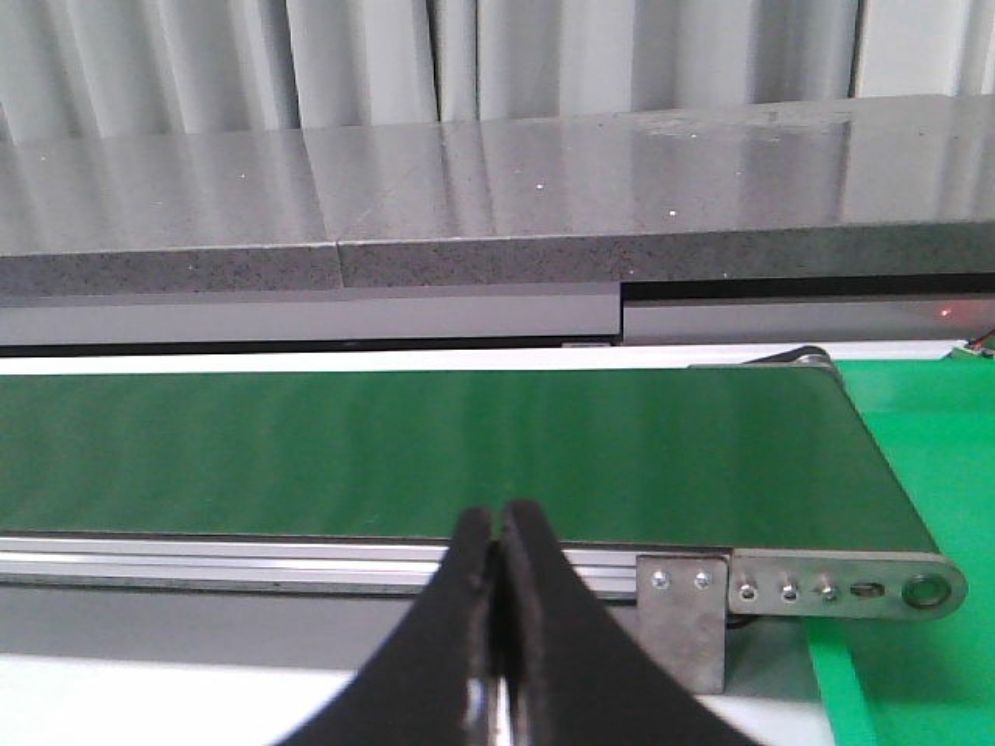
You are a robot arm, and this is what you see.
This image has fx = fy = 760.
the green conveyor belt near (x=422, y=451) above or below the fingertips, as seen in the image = above
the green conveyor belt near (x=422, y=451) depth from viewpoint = 36.7 cm
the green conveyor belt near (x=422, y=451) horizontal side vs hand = left
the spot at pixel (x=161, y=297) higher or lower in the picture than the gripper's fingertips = higher
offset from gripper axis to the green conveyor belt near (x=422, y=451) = left: 3.8 cm, down: 10.1 cm
